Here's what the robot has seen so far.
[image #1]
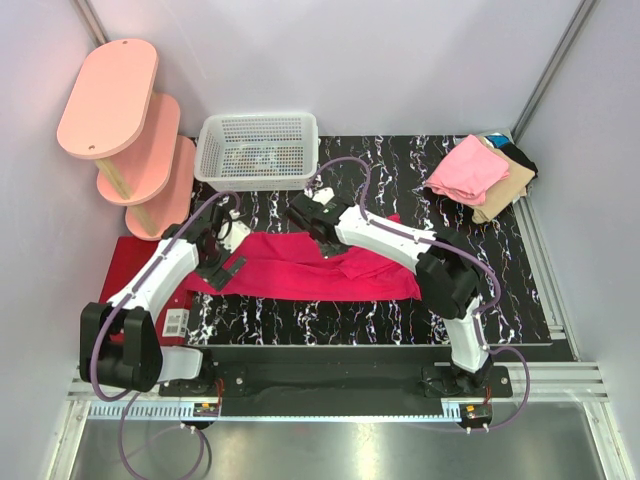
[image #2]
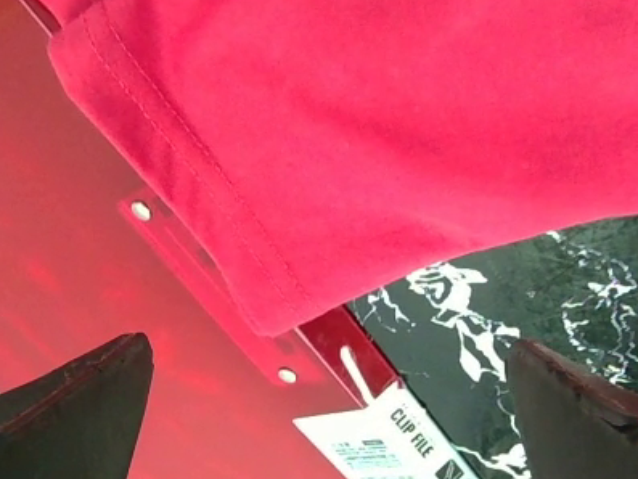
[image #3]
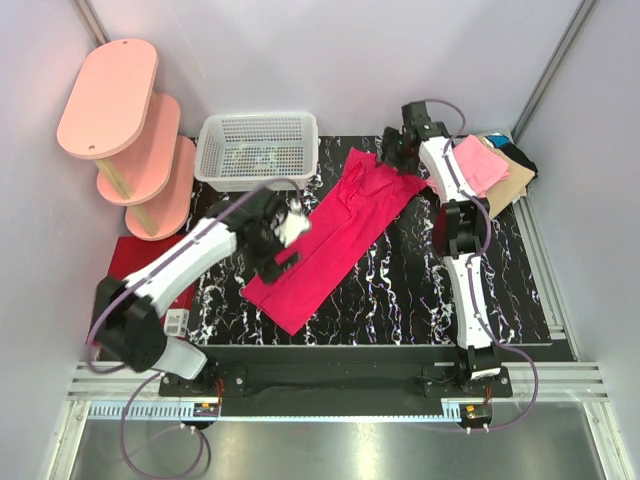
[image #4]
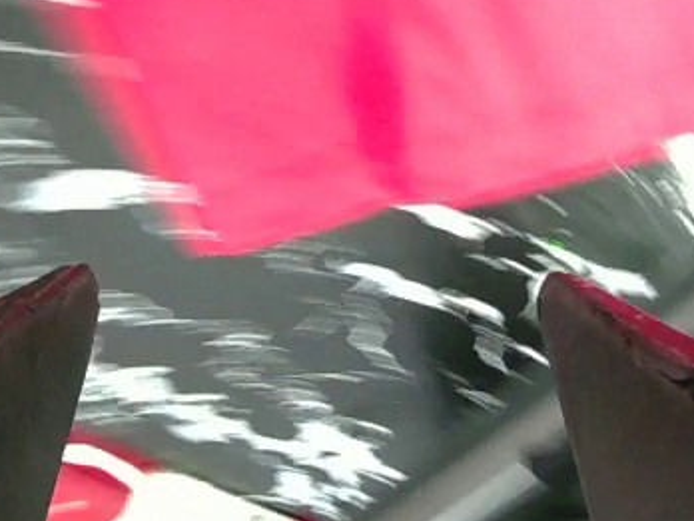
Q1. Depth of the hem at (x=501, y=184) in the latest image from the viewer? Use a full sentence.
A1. The distance between the lens and the hem at (x=501, y=184) in the latest image is 24.7 centimetres.

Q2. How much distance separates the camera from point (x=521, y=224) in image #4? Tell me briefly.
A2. The depth of point (x=521, y=224) in image #4 is 26.0 centimetres.

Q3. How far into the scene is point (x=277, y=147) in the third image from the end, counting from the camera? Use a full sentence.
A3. Looking through the camera, point (x=277, y=147) in the third image from the end is about 18.7 centimetres away.

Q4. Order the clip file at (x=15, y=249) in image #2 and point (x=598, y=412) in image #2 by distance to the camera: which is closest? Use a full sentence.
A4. Of the clip file at (x=15, y=249) in image #2 and point (x=598, y=412) in image #2, the one in front from the camera's view is point (x=598, y=412) in image #2.

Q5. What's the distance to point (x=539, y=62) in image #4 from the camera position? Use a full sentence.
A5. The z-distance from the camera to point (x=539, y=62) in image #4 is 22.0 centimetres.

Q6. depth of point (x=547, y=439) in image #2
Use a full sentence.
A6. As far as I can tell, point (x=547, y=439) in image #2 is 12.1 centimetres from the camera.

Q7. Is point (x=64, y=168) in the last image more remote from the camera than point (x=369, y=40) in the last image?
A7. yep

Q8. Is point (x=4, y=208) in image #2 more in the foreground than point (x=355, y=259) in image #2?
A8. nope

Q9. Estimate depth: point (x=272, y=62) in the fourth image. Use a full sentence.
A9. Point (x=272, y=62) in the fourth image sits 21.7 centimetres from the camera.

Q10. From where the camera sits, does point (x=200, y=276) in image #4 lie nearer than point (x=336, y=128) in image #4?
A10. nope

